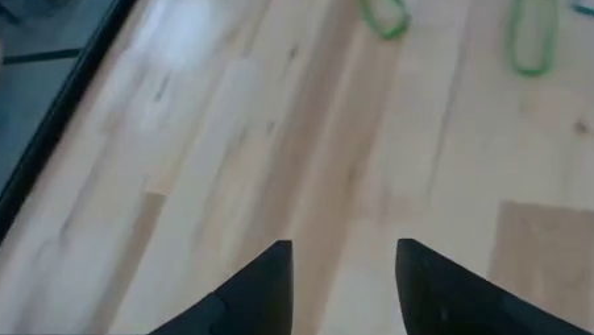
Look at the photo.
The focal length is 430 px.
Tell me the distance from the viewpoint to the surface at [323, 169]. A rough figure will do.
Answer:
about 31 cm
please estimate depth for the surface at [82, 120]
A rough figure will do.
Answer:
about 51 cm
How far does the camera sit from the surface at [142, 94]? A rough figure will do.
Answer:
about 47 cm
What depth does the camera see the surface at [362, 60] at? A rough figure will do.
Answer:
about 34 cm
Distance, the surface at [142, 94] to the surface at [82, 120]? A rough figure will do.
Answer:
about 10 cm
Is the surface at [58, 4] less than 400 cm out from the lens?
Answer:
yes
